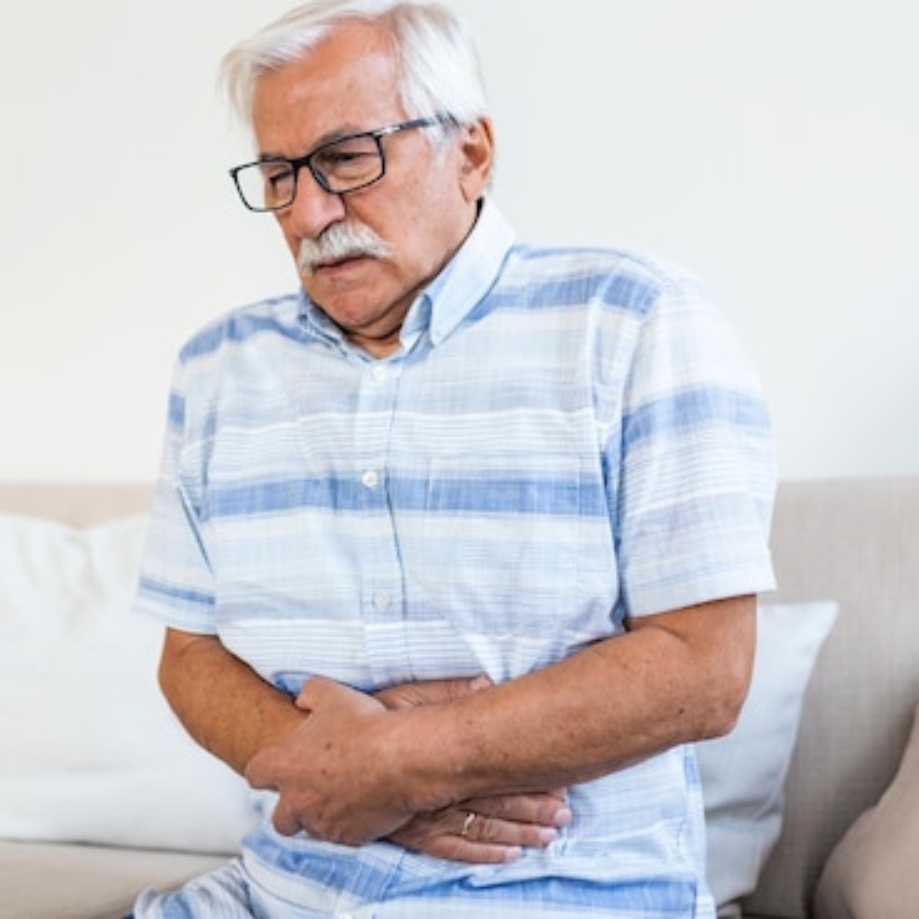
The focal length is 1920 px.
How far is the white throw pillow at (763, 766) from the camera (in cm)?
197.9
